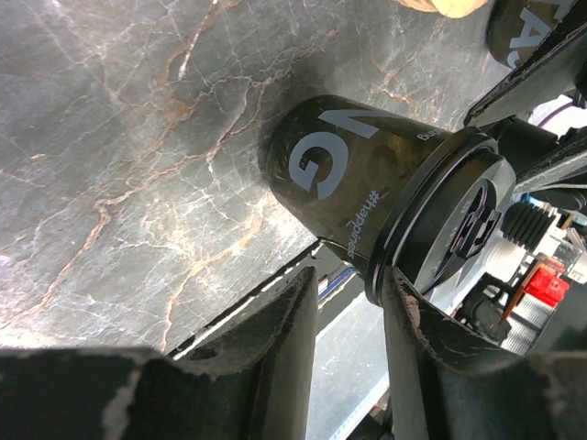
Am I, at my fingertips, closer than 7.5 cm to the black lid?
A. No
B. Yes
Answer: B.
